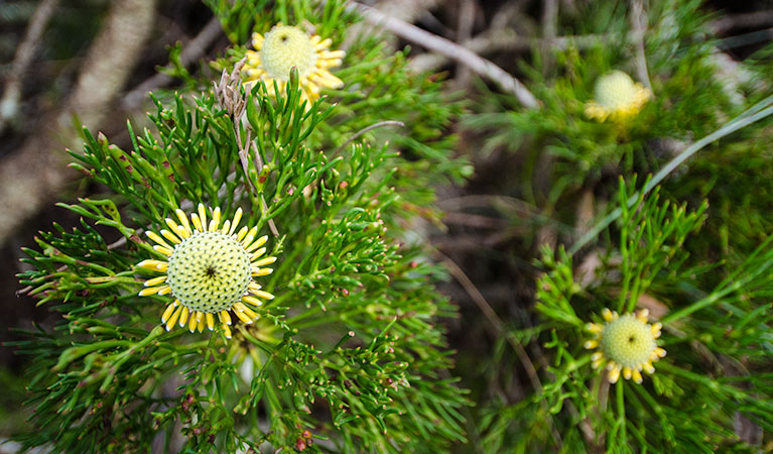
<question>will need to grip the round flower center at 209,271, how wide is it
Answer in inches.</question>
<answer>About 1.0 inches</answer>
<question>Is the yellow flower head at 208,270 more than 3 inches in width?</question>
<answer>No</answer>
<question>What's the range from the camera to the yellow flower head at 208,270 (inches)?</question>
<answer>About 7.0 inches</answer>
